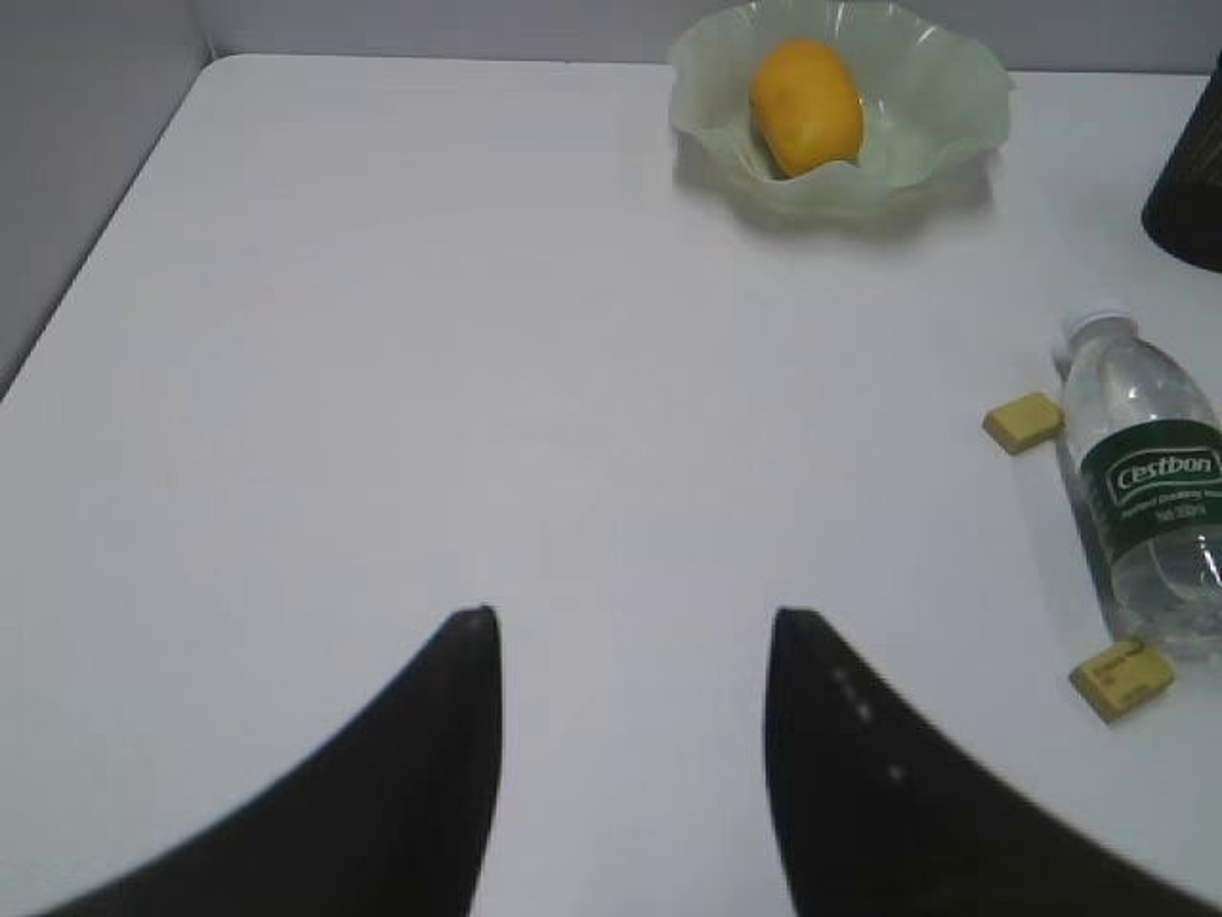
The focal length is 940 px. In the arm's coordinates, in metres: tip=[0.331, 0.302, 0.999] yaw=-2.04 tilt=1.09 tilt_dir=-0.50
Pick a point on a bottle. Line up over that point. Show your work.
Bottle: at (1142, 438)
Spot straight below the gripper: below the image
Error right in the image ≈ 0.221 m
Error up in the image ≈ 0.196 m
Image right, in the arm's axes = (cos(yaw), sin(yaw)) = (cos(-2.04), sin(-2.04)) = (-0.452, -0.892)
Image up, in the arm's axes = (-sin(yaw), cos(yaw)) = (0.892, -0.452)
Move = error right × image right + error up × image up = 0.221 × (-0.452, -0.892) + 0.196 × (0.892, -0.452) = (0.075, -0.286) m
New position = tip + move = (0.331, 0.302) + (0.075, -0.286) = (0.406, 0.016) m
Length of the move = √(0.075² + (-0.286)²) = 0.296 m
Already lined up (within 0.02 m)? 0.296 ≥ 0.02, so no
